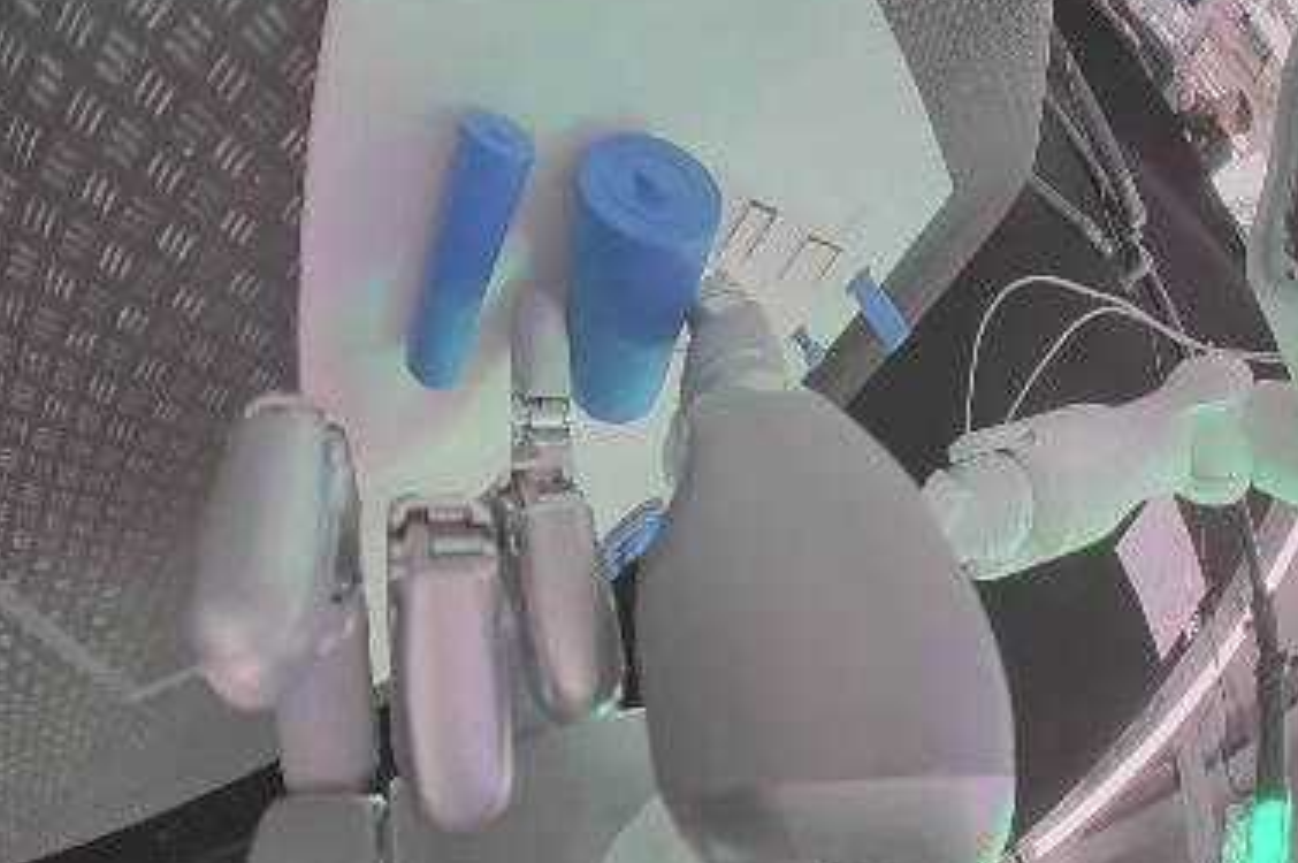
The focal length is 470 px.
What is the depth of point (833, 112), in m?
0.140
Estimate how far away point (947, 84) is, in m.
0.173
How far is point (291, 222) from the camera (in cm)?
7.2
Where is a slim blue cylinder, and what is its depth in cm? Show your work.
Location: (467, 246)
Opposite edges: (425, 383), (504, 118)
Span in pixels = sqrt((504 - 425)^2 + (383 - 118)^2) = 277 px
Real span: about 4.9 cm
Distance from the camera = focal length * real span / span in pixels = 470 * 4.9 / 277 = 8.3 cm
